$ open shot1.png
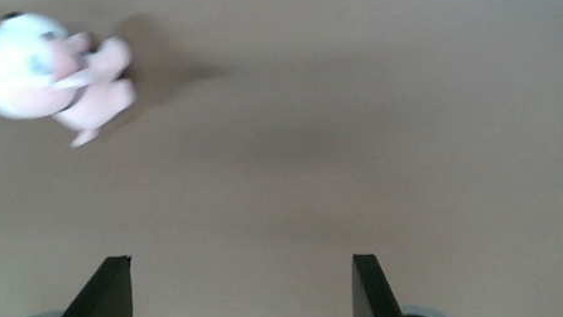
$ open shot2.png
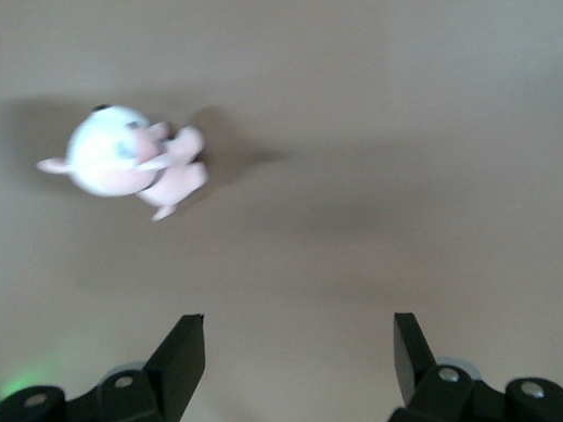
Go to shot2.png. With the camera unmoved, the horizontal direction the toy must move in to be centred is right.
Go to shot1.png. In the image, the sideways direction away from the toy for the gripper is right.
